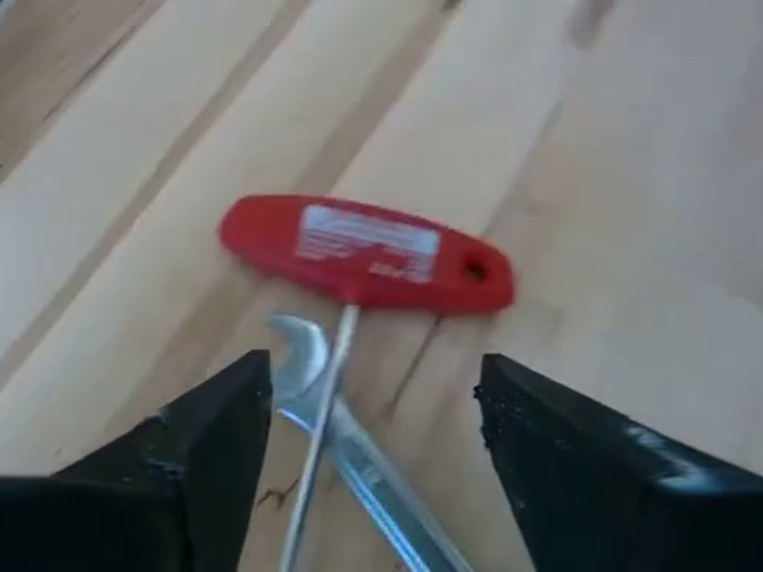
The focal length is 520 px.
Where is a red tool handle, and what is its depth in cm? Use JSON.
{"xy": [379, 256], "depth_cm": 13.0}
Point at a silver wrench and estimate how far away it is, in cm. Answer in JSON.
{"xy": [396, 509], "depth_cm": 12.2}
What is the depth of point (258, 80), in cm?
16.5
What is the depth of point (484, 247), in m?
0.133
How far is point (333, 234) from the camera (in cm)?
13.2
